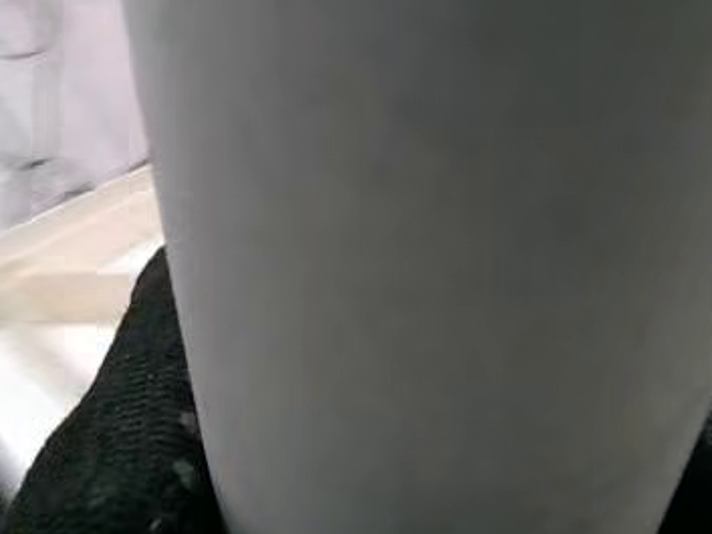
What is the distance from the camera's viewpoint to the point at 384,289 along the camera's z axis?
0.154ft

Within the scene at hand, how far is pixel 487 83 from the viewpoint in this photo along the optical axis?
0.039 m

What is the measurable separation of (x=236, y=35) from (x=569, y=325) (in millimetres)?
25

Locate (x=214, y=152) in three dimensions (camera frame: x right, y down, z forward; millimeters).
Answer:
(-8, -7, 47)

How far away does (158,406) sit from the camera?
63mm

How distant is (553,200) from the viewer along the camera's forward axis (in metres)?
0.043

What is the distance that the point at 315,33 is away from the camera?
0.039 m

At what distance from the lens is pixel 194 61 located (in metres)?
0.044

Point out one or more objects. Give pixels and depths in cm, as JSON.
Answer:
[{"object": "leg", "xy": [485, 186], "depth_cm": 4.2}]

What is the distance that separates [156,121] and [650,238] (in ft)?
0.099

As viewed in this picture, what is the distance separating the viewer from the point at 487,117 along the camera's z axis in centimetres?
4.0

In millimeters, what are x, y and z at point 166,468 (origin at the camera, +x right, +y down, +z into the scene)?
(-14, 15, 60)

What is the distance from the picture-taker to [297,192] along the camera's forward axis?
0.148 ft

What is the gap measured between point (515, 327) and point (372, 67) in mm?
18
